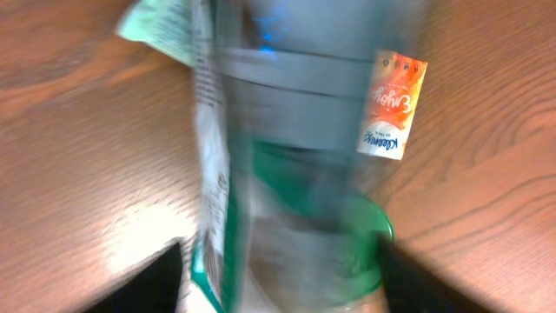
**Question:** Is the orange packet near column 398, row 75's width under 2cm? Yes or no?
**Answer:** No.

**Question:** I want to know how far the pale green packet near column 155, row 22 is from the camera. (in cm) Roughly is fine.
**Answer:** 16cm from the camera.

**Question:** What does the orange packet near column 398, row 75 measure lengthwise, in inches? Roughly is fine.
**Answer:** About 3in.

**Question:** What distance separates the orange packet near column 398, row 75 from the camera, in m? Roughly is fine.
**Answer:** It's 0.19m away.

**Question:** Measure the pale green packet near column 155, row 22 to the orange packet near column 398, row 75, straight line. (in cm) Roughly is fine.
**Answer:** My estimate is 16cm.

